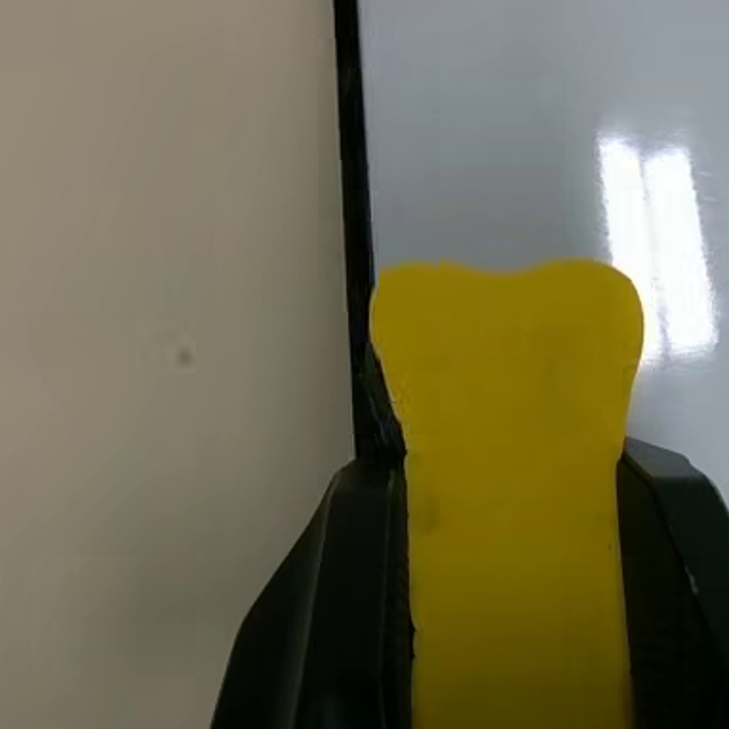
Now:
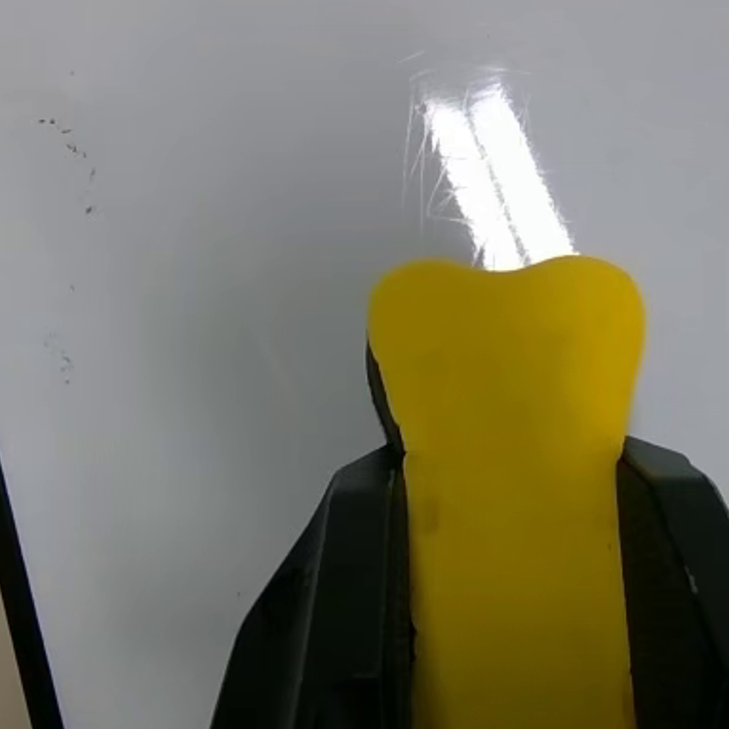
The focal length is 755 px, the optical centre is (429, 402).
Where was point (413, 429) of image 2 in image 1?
moved
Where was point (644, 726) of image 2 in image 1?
on the gripper
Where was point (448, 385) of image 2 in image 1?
moved
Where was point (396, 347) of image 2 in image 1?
moved
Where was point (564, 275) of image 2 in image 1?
moved
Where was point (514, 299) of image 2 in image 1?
moved
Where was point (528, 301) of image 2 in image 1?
moved
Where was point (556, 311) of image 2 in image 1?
moved
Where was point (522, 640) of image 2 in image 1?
moved
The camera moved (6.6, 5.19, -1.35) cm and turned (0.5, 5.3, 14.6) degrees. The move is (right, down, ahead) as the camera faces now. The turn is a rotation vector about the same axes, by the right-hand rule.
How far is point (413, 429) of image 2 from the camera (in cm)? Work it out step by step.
Same point in image 1: it moved, so can't triangulate
Estimated depth ≈ 8.6 cm
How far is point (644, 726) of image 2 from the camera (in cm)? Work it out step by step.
Same point in image 1: it moves with the camera, so can't triangulate
Estimated depth ≈ 7.7 cm
